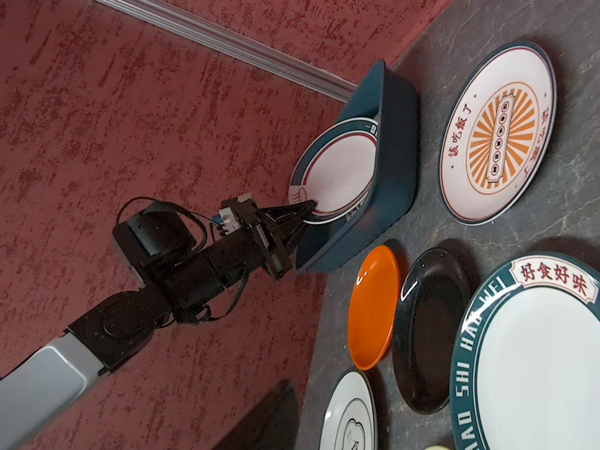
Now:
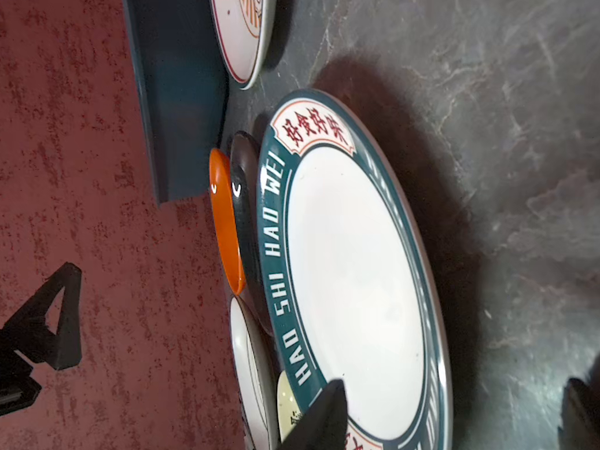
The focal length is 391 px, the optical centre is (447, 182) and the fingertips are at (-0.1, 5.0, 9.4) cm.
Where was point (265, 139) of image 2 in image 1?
[497, 268]
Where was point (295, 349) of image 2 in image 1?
[467, 428]
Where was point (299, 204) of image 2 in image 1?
[507, 318]
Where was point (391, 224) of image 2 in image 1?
out of view
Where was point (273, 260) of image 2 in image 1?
[464, 352]
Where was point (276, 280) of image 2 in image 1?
[462, 368]
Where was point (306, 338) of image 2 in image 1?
[480, 421]
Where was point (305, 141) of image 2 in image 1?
[536, 280]
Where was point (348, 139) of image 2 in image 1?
[590, 294]
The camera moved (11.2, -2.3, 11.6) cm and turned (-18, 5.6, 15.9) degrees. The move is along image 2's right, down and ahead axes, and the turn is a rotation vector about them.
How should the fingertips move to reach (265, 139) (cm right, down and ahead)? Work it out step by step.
In image 1: (497, 268)
Lens distortion: small
With the camera's turn undone = (497, 268) rotated by (18, -5.6, -15.9) degrees = (463, 134)
Shift in x = 463 - 265 = 198 px
Pixels from centre = 463 - 447 = 16 px
Depth = (focal length * move right - pixels from centre * move ahead) / shift = (391 * 11.2 - 16 * 11.6) / 198 = (4379.2 - 185.6) / 198 = 4193.6 / 198 = 21.2 cm
Right of the camera = (x - centre x) * depth / focal length = (265 - 447) * 21.2 / 391 = -9.9 cm
Down from the camera = (y - centre y) * depth / focal length = (139 - 182) * 21.2 / 391 = -2.3 cm
From the fingertips = (right, down, depth) - fingertips = (-9.9, -2.3, 21.2) - (-0.1, 5.0, 9.4) = (-9.8, -7.3, 11.8) cm
Between the fingers? no
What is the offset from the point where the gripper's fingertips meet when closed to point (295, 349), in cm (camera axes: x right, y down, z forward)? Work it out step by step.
In image 1: (467, 428)
Lens distortion: small
With the camera's turn undone = (467, 428) rotated by (18, -5.6, -15.9) degrees = (471, 274)
Shift in x = 471 - 295 = 176 px
Pixels from centre = 471 - 447 = 24 px
Depth = (focal length * move right - pixels from centre * move ahead) / shift = (391 * 11.2 - 24 * 11.6) / 176 = (4379.2 - 278.4) / 176 = 4100.8 / 176 = 23.3 cm
Right of the camera ~ -9.1 cm
Down from the camera ~ 9.3 cm
From the fingertips = (right, down, depth) - fingertips = (-9.1, 9.3, 23.3) - (-0.1, 5.0, 9.4) = (-9.0, 4.3, 13.9) cm
Between the fingers? no
